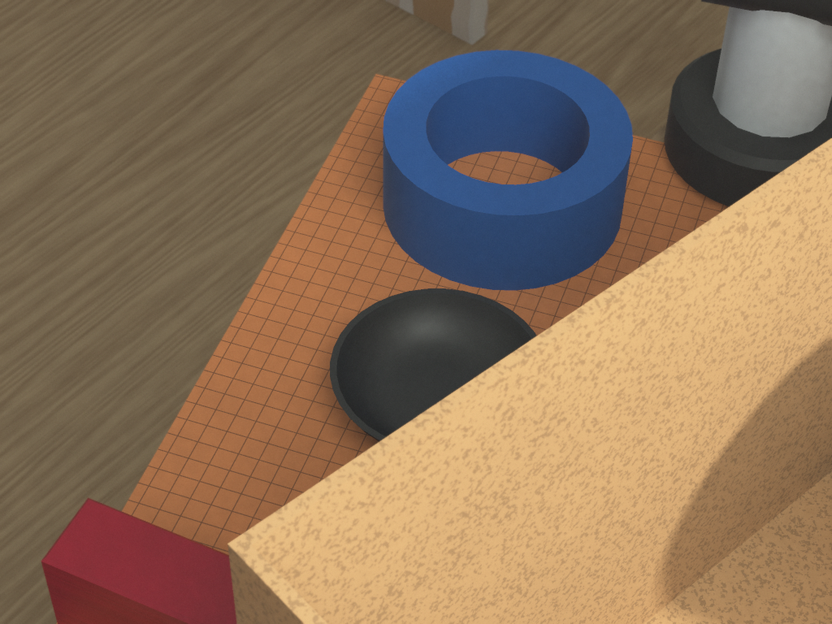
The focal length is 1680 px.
Depth reading at the bowl at (418, 353)? Answer in cm.
Answer: 74.3 cm
Work out how far the spot at pixel (548, 45) is from the camera's viewpoint. Answer in cm.
Answer: 224.2 cm
Which one is closer up, the spot at pixel (397, 231) or the spot at pixel (815, 192)?
Answer: The spot at pixel (815, 192)
How far does the spot at pixel (264, 19) lie from the point of view of this shot? Answer in cm.
Answer: 227.1 cm
How far does the camera sit from the spot at pixel (564, 145)? Answer in cm.
Answer: 81.8 cm
